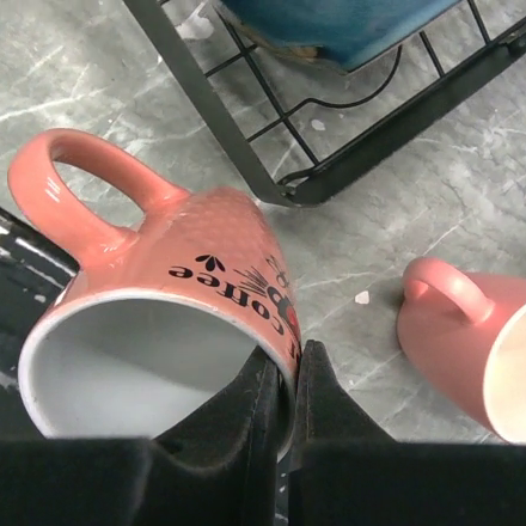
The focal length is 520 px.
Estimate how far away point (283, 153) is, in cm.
28.8
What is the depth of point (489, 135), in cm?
33.5
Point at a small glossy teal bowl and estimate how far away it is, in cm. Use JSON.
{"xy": [336, 32], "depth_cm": 18.9}
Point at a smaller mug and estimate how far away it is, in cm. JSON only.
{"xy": [509, 364], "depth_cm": 28.8}
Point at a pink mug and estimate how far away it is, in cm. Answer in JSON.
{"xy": [175, 299], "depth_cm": 11.1}
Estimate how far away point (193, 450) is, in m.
0.072
